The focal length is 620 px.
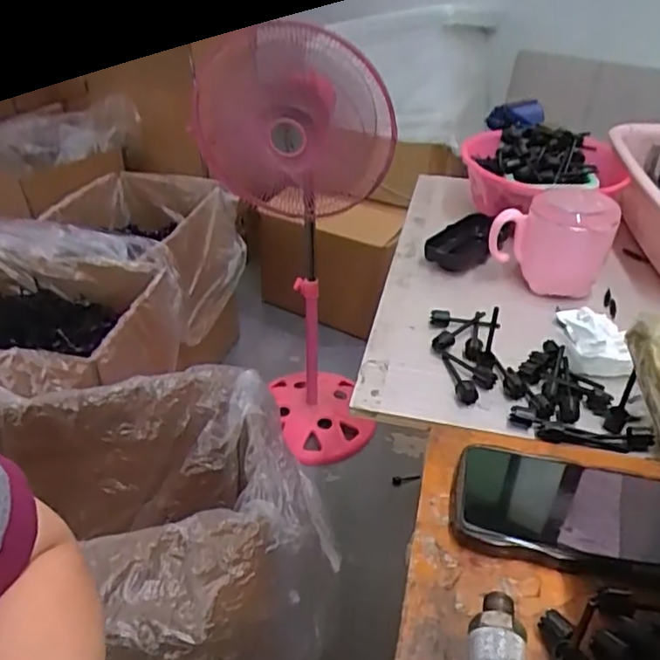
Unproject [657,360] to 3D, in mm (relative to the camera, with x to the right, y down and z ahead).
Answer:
(167, 15, 315)

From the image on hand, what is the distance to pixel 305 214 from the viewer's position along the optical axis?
3.634 feet

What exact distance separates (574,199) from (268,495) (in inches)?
18.42

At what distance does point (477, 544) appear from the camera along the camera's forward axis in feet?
1.220

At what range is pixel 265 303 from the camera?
192.9cm

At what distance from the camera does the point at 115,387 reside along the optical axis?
891mm

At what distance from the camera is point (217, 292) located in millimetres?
1511

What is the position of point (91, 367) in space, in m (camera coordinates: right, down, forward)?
(-0.365, 0.058, 0.943)

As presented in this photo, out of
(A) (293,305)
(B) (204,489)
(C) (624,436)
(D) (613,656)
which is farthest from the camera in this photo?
(A) (293,305)

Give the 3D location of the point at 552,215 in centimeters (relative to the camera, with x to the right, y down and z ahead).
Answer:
(20.7, -10.7, 57.4)

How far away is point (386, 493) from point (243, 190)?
683mm

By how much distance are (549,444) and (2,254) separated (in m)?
1.148

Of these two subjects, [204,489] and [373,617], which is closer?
[204,489]

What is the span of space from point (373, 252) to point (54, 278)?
715 mm

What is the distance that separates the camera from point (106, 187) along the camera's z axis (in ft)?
5.357

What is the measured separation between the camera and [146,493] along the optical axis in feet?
3.109

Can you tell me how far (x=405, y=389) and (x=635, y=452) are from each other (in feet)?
0.570

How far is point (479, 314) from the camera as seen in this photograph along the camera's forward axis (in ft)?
1.836

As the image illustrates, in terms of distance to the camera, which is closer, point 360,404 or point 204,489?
point 360,404

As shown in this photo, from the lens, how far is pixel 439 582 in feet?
1.175

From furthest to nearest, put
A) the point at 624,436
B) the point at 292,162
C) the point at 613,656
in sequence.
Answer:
the point at 292,162 > the point at 624,436 > the point at 613,656

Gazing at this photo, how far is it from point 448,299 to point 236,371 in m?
0.414

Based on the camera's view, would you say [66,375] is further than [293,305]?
No
